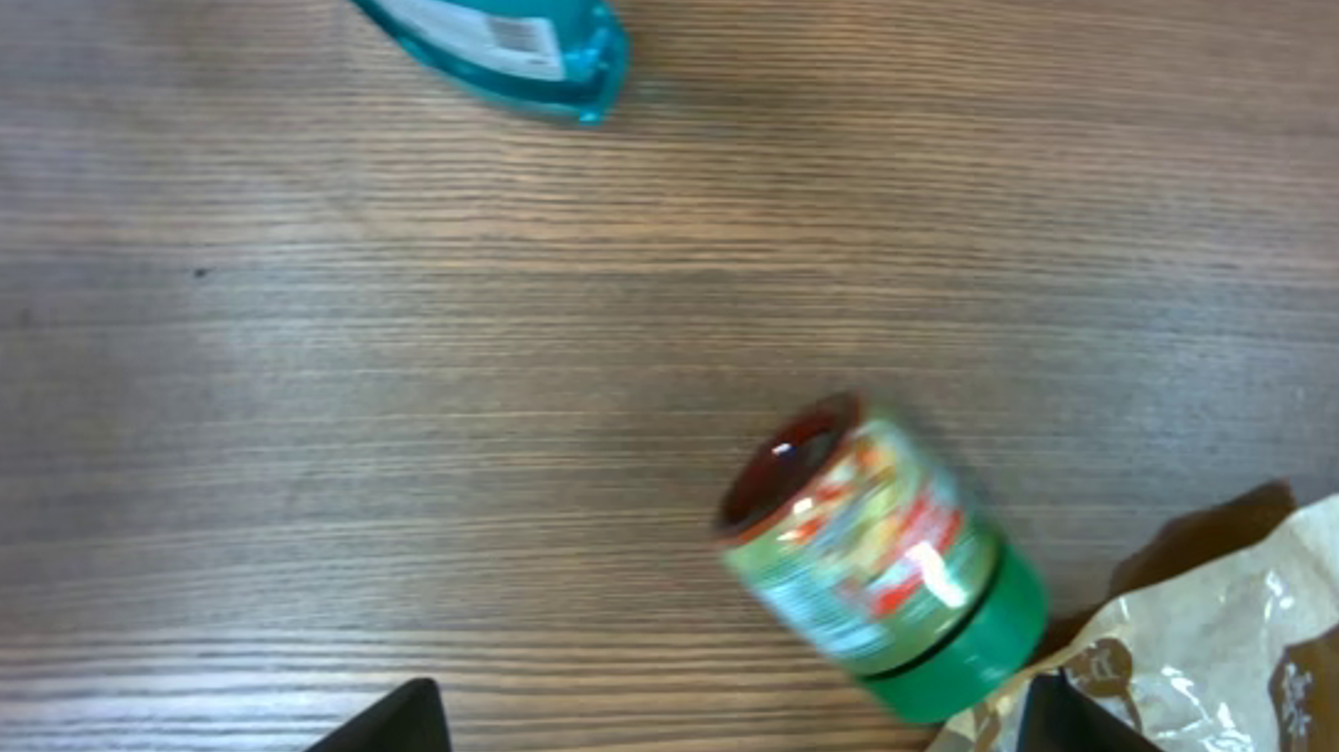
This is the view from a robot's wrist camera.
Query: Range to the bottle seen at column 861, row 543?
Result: The camera is 22 centimetres from the bottle seen at column 861, row 543.
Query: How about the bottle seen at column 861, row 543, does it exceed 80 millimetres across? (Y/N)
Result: N
